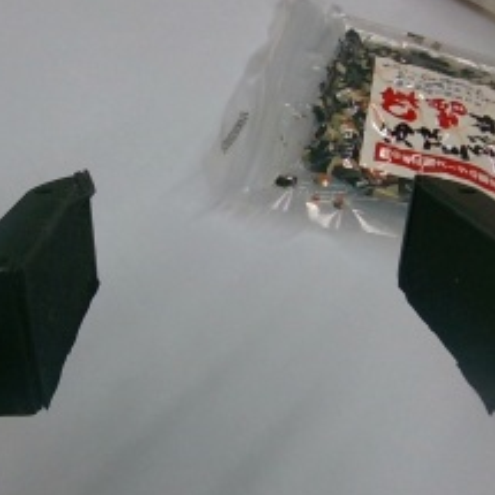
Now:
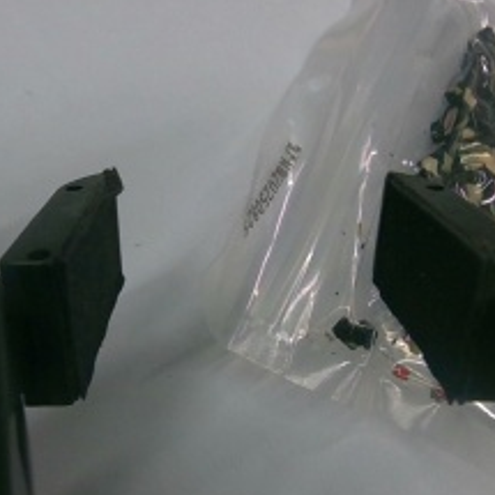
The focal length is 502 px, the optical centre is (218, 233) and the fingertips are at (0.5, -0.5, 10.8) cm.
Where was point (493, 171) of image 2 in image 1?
[357, 100]
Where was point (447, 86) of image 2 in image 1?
[327, 64]
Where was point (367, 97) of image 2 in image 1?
[281, 79]
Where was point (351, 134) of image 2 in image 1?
[273, 98]
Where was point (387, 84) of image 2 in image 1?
[292, 70]
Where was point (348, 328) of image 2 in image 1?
[282, 179]
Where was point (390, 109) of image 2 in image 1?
[295, 82]
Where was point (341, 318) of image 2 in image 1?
[278, 176]
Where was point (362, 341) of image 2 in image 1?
[290, 184]
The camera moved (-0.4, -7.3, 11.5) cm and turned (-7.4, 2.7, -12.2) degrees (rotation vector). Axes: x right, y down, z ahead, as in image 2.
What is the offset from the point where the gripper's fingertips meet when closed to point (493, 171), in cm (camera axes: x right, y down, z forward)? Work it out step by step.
Match in image 1: (357, 100)
Lens distortion: small
Without the rotation = (357, 100) rotated by (7.4, -2.7, 12.2) degrees = (369, 62)
Parallax in x = 369 - 493 = -124 px
Pixels from centre = 369 - 218 = 151 px
Depth = (focal length * move right - pixels from centre * move ahead) / parallax = (502 * (-0.4) - 151 * 11.5) / (-124) = (-200.8 - 1736.5) / (-124) = -1937.3 / (-124) = 15.6 cm
Right of the camera = (x - centre x) * depth / focal length = (493 - 218) * 15.6 / 502 = 8.5 cm
Down from the camera = (y - centre y) * depth / focal length = (171 - 233) * 15.6 / 502 = -1.9 cm
Offset = (right, down, depth) - fingertips = (8.5, -1.9, 15.6) - (0.5, -0.5, 10.8) = (8.0, -1.4, 4.8) cm
Would the fingertips close on that exact spot? no
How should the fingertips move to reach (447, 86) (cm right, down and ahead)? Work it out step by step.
Match in image 1: (327, 64)
Lens distortion: small
Without the rotation = (327, 64) rotated by (7.4, -2.7, 12.2) degrees = (349, 17)
Parallax in x = 349 - 447 = -98 px
Pixels from centre = 349 - 218 = 131 px
Depth = (focal length * move right - pixels from centre * move ahead) / parallax = (502 * (-0.4) - 131 * 11.5) / (-98) = (-200.8 - 1506.5) / (-98) = -1707.3 / (-98) = 17.4 cm
Right of the camera = (x - centre x) * depth / focal length = (447 - 218) * 17.4 / 502 = 7.9 cm
Down from the camera = (y - centre y) * depth / focal length = (86 - 233) * 17.4 / 502 = -5.1 cm
Offset = (right, down, depth) - fingertips = (7.9, -5.1, 17.4) - (0.5, -0.5, 10.8) = (7.4, -4.6, 6.6) cm
Would the fingertips close on that exact spot? no
